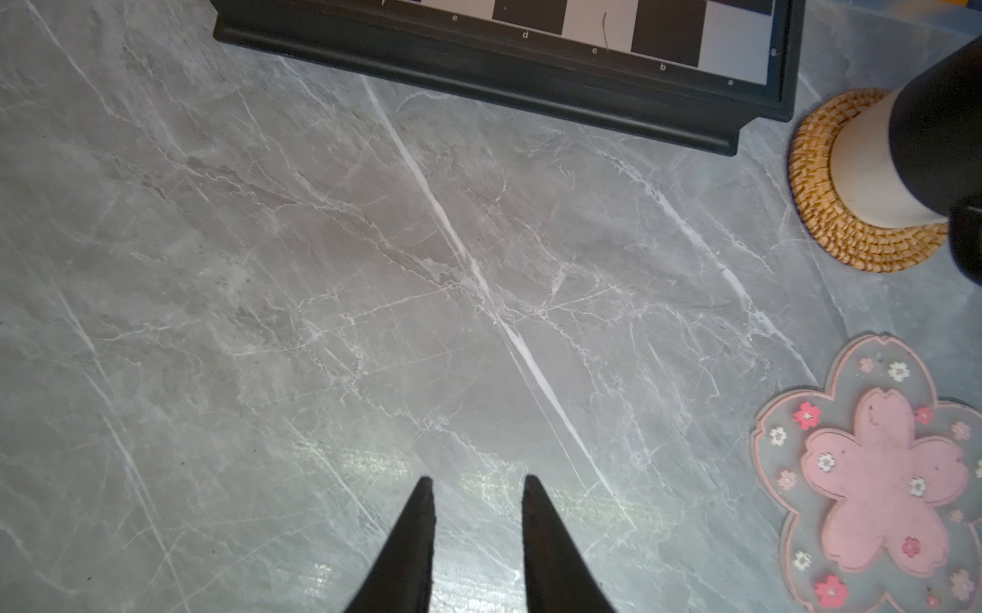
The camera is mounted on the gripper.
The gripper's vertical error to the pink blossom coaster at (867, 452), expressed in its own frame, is 3.0 inches down.
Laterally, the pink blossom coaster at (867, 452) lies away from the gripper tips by 9.0 inches to the right.
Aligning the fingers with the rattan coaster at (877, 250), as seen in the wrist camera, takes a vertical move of 0.8 inches up.
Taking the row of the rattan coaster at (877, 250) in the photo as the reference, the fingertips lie below it.
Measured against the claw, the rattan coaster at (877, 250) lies right.
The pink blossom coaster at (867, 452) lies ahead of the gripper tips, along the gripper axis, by 3.1 inches.
